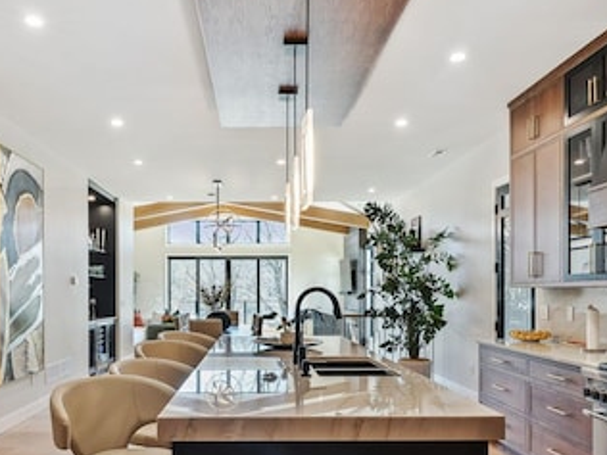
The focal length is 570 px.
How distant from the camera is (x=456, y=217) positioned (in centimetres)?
727

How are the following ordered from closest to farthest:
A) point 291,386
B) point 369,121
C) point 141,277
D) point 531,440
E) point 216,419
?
point 216,419 → point 291,386 → point 531,440 → point 369,121 → point 141,277

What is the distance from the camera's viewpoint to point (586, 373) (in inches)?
126

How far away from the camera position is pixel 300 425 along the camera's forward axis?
148cm

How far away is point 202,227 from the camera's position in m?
15.1

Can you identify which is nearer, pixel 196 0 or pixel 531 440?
pixel 196 0

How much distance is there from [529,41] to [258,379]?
9.16 ft

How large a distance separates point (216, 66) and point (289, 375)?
7.32 feet

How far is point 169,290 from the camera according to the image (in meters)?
14.8

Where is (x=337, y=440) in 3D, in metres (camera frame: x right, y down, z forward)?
(0.09, 0.57, 1.50)

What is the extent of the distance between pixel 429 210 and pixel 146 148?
4.13 m

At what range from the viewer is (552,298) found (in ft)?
15.6

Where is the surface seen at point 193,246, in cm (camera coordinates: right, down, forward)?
(-295, 53, 1494)

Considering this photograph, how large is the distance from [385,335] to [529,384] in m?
5.89

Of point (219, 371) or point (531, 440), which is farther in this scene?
point (531, 440)

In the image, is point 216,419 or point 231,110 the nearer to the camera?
point 216,419

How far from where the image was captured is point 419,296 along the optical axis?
698cm

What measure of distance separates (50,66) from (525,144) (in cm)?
357

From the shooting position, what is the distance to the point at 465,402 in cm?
179

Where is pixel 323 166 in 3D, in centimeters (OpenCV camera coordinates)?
(22, -74, 735)

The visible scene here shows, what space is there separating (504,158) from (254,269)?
9858 millimetres

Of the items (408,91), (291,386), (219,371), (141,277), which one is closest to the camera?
(291,386)

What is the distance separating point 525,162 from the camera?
4773mm
